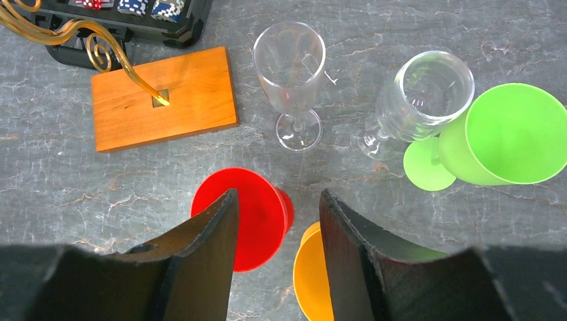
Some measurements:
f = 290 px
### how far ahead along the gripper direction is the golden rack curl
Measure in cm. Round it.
14 cm

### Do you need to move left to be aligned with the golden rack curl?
yep

